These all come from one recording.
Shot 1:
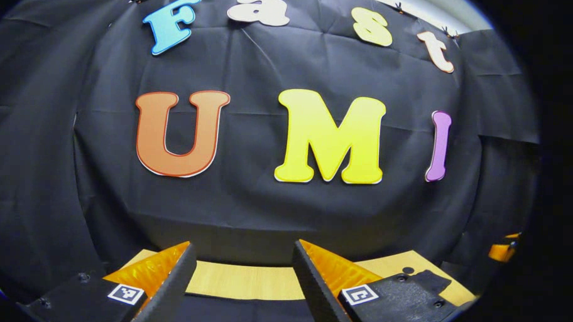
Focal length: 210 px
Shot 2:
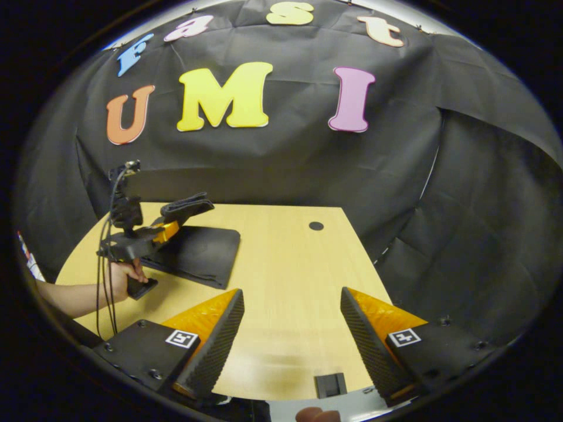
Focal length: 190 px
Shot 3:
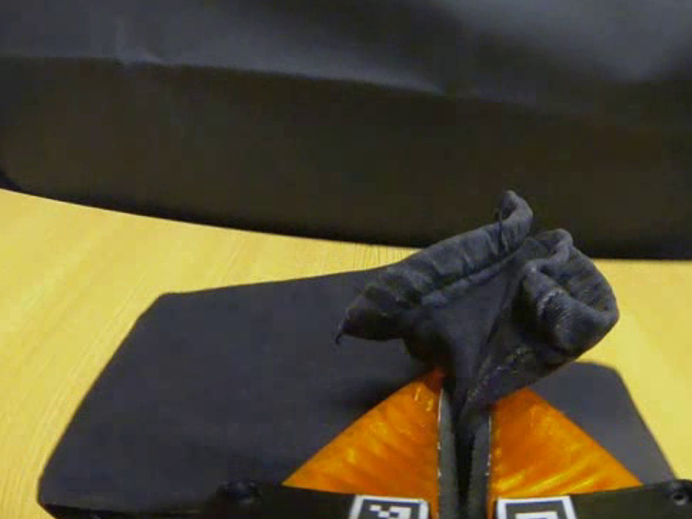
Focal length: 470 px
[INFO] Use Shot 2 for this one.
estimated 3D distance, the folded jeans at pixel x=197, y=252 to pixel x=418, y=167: 94 centimetres
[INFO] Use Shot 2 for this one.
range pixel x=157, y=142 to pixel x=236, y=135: 35 centimetres
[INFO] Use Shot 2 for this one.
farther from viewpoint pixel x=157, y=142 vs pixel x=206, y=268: pixel x=157, y=142
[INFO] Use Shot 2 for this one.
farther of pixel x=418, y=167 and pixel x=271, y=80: pixel x=418, y=167
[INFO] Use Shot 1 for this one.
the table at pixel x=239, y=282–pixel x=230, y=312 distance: 15 centimetres
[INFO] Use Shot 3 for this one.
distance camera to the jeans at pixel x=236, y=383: 25 centimetres
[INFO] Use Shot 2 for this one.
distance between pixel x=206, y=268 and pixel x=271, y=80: 70 centimetres
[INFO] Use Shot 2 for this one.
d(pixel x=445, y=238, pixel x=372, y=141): 63 centimetres
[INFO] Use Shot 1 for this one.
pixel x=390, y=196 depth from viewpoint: 64 centimetres
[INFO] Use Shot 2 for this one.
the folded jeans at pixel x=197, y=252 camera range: 46 centimetres
